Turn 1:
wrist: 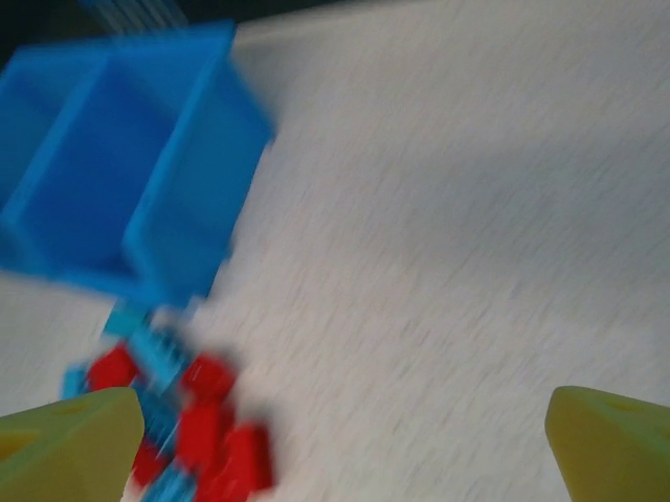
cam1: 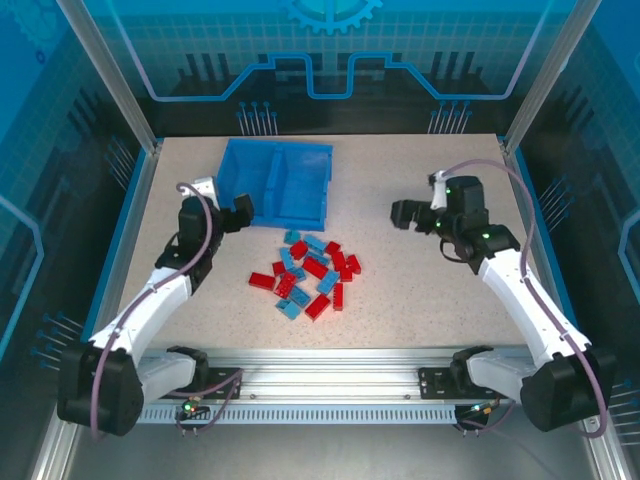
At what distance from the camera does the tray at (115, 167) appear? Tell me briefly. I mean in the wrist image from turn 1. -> About 42.9 centimeters from the camera.
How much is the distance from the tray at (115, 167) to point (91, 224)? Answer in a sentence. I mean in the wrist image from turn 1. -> The distance is about 6.5 centimeters.
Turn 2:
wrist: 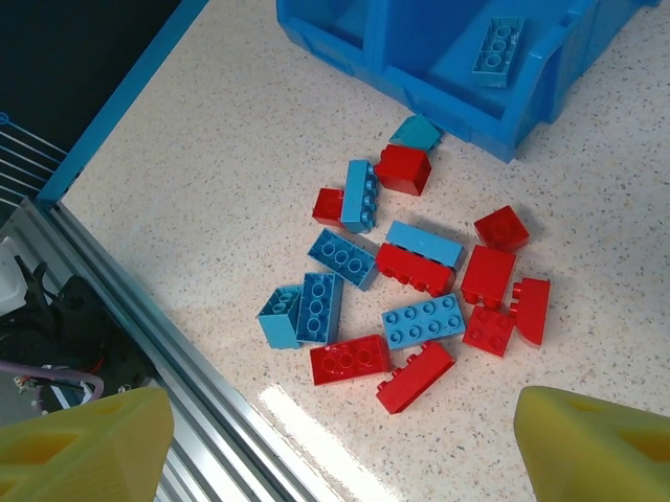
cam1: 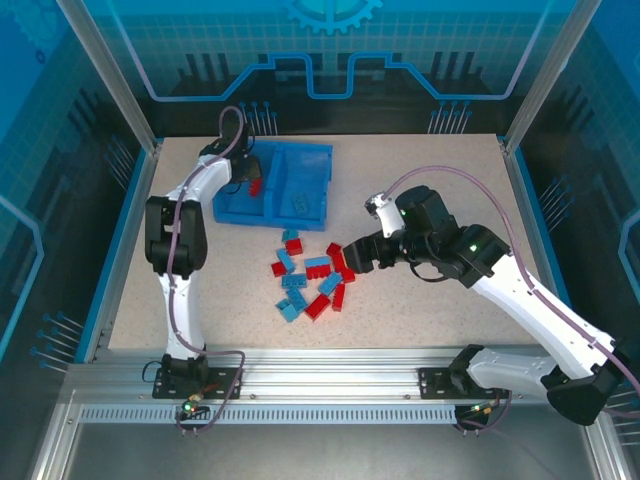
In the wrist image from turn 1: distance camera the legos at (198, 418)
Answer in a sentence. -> I'd estimate 30.5 centimeters.
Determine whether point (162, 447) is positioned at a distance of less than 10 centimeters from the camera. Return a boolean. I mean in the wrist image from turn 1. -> false
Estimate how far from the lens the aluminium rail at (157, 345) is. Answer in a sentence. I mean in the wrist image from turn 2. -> Its depth is about 45.6 centimeters.
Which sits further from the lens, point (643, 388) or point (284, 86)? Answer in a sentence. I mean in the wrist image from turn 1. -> The more distant is point (284, 86).
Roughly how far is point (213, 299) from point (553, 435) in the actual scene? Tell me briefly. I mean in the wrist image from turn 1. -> roughly 33.3 centimeters
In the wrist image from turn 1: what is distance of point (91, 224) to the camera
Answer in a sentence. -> That's 41.3 centimeters.
